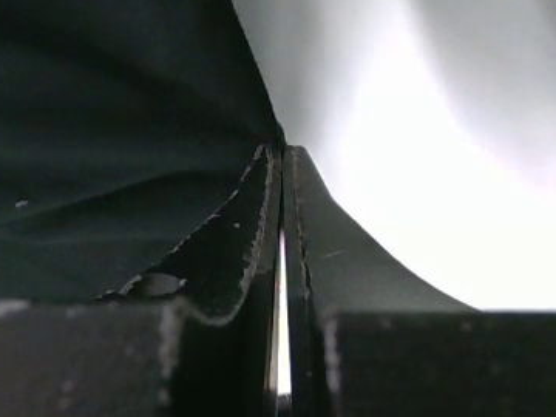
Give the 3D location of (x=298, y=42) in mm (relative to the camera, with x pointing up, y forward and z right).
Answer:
(63, 226, 8)

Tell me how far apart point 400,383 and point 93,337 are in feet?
0.059

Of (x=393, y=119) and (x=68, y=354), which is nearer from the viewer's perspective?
(x=68, y=354)

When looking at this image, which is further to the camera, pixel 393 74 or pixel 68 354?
pixel 393 74

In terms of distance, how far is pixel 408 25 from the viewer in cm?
21.5

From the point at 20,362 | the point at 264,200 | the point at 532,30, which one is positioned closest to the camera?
the point at 20,362

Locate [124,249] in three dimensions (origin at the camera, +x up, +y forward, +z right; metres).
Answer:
(-0.017, 0.259, -0.065)

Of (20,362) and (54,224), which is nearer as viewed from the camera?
(20,362)

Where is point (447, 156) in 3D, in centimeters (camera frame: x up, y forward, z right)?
(2.0, 23.3, 6.6)

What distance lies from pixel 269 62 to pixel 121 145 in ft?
0.223

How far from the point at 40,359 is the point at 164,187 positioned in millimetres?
215

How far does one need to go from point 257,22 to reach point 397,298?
0.177 meters

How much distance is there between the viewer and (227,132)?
0.240 meters

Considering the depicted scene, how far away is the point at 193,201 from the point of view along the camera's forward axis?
0.812 feet

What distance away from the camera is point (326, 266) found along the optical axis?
0.080 metres

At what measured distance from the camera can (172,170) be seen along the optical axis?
0.802 ft

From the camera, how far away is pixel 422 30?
0.705 feet

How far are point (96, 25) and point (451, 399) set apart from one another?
227 mm

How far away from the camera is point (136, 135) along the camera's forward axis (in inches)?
9.47

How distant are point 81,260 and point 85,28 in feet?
0.328

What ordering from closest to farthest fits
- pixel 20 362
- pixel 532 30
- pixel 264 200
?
pixel 20 362 < pixel 264 200 < pixel 532 30

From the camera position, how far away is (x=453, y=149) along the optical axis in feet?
0.757

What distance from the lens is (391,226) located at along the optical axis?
0.248 metres
